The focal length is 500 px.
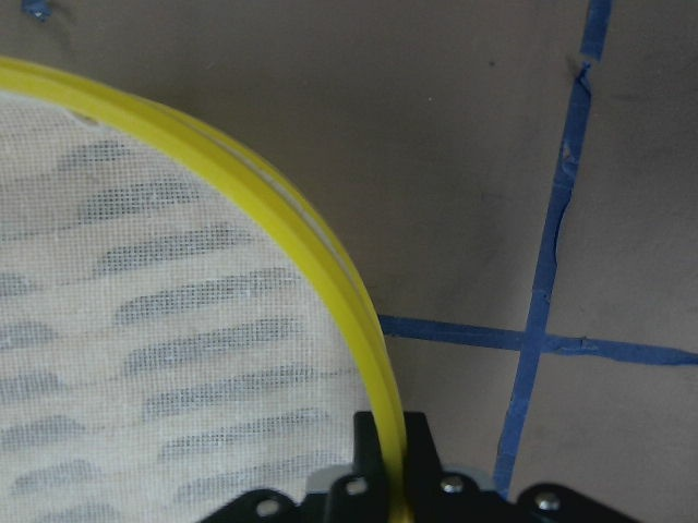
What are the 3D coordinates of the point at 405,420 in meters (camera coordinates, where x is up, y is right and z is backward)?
(-0.048, 0.015, -0.148)

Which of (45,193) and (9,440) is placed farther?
(9,440)

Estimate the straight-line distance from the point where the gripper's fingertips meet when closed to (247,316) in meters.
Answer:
0.062

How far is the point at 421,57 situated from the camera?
8.69 inches

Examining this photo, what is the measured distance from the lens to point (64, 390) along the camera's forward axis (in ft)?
0.562

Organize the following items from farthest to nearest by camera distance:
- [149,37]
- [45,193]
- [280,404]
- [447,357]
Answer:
1. [447,357]
2. [149,37]
3. [280,404]
4. [45,193]

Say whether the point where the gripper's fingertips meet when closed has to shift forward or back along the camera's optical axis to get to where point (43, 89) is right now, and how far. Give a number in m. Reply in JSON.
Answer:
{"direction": "back", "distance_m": 0.052}

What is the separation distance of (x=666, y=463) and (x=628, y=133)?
0.567 ft

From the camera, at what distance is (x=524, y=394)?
0.833ft

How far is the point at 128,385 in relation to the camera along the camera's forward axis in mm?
174

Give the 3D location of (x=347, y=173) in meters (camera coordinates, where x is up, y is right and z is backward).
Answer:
(0.038, -0.004, -0.230)

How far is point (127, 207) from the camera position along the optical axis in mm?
152

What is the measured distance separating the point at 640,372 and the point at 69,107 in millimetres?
266

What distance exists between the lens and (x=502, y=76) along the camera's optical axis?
22.3 cm

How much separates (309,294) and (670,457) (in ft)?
0.749

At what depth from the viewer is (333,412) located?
6.58 inches

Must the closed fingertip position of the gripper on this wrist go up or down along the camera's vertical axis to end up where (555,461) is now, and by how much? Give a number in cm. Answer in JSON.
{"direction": "down", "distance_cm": 4.6}

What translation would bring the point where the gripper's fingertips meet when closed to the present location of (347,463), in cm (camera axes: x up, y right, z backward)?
(-1.2, -1.4, -1.6)

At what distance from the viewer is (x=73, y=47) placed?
0.216 metres

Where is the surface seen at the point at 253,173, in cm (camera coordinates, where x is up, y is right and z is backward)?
(1.9, -2.3, -11.1)

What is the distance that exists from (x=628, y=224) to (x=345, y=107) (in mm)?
144

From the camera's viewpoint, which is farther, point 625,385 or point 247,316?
point 625,385

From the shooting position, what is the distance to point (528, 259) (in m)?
0.240

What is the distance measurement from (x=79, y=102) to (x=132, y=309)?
0.256 feet

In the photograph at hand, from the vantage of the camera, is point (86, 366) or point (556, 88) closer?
point (86, 366)

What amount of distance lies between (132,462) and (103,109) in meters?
0.132

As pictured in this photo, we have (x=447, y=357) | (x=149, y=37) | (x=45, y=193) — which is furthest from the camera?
(x=447, y=357)
